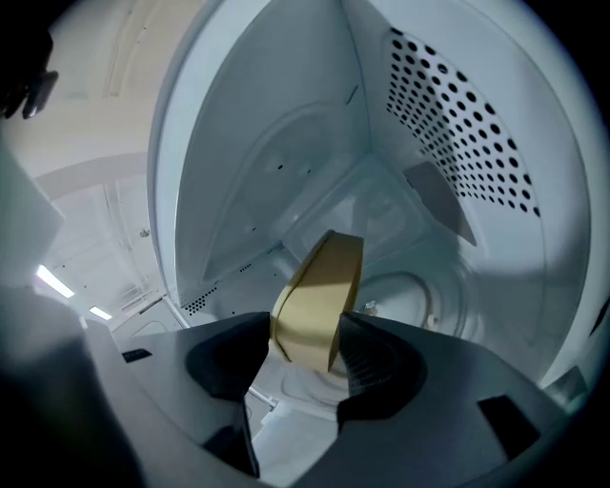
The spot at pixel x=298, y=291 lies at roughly 4 inches from the camera.
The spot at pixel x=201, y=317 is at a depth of 7 inches.
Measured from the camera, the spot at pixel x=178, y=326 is 6 inches away.
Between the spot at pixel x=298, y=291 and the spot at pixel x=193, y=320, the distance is 7 inches.
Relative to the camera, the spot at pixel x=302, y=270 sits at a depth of 4 inches.
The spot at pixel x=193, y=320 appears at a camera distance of 6 inches.
